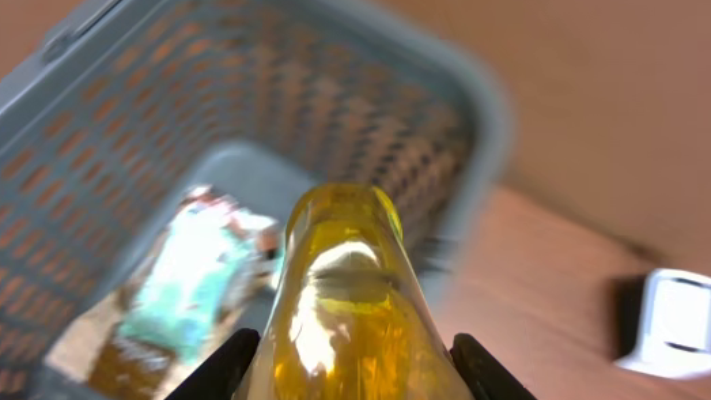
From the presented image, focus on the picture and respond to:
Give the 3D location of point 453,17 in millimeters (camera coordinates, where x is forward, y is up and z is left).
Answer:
(472, 196, -105)

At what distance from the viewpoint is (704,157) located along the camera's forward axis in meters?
0.473

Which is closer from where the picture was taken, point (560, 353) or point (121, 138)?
point (121, 138)

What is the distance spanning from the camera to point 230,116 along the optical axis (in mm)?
506

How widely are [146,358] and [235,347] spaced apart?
38.9 cm

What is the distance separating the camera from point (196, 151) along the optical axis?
0.508 meters

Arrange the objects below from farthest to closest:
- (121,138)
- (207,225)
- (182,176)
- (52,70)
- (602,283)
(602,283) > (182,176) > (207,225) > (121,138) > (52,70)

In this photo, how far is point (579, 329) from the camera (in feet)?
1.910

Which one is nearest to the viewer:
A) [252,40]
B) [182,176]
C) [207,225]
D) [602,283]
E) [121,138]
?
[121,138]

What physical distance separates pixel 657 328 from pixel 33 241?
648mm

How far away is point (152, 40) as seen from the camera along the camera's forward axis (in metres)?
0.352

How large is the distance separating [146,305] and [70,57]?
0.229 metres

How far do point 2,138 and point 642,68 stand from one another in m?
0.530

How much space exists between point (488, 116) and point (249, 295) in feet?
0.985

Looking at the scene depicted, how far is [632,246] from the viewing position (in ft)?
2.122

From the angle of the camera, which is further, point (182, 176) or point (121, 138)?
point (182, 176)

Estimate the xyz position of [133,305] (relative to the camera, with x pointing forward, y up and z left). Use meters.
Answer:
(0.412, -0.099, 0.209)

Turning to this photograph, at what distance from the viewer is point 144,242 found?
0.474m

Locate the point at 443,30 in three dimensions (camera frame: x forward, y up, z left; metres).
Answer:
(0.491, 0.188, -0.098)

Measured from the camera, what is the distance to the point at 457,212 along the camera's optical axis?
0.284 m

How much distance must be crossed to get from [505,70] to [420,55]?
0.199 meters

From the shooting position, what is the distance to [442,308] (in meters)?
0.556

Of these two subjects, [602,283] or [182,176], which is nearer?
[182,176]
